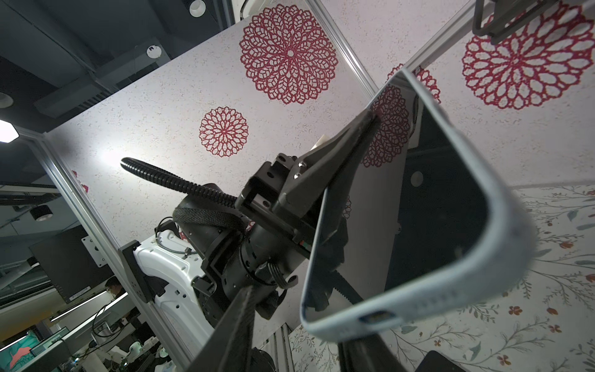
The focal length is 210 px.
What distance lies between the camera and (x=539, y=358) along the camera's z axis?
263 mm

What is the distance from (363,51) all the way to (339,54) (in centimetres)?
9.8

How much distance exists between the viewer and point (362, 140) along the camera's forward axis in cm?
13.8

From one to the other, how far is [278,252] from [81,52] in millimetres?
3127

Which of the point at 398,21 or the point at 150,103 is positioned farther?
the point at 150,103

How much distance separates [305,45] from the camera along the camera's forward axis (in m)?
0.81

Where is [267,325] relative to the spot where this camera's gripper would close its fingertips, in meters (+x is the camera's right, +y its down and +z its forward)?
(-0.096, 0.410, 0.612)

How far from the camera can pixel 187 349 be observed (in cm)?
64.0

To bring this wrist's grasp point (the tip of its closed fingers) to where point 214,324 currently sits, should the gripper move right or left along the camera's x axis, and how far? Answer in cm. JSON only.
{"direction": "left", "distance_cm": 9.7}

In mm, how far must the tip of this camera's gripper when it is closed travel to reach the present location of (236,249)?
135

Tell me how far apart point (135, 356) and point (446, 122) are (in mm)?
1423

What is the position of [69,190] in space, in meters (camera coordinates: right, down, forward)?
(-0.675, 0.028, 0.620)

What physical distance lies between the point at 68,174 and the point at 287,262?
83.9cm

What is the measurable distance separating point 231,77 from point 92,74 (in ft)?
7.26

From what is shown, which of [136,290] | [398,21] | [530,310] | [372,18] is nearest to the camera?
[530,310]

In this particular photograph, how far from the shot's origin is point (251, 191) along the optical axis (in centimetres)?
16.0

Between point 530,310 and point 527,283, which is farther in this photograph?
point 527,283

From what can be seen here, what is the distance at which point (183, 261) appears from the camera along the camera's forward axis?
327mm

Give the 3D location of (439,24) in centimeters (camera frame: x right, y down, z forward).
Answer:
(36.5, -37.0, 52.6)

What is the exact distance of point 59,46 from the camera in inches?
69.66

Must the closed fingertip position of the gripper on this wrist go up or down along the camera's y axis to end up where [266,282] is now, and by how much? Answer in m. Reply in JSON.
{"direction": "down", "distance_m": 0.041}

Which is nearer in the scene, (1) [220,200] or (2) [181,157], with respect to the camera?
(1) [220,200]

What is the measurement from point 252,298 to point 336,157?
0.299ft

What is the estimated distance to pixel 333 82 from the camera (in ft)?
2.68

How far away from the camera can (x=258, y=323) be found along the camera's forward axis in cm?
70.1

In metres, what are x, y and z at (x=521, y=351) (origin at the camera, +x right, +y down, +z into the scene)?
(0.303, 0.214, 0.279)

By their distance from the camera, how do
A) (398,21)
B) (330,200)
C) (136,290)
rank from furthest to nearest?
1. (398,21)
2. (136,290)
3. (330,200)
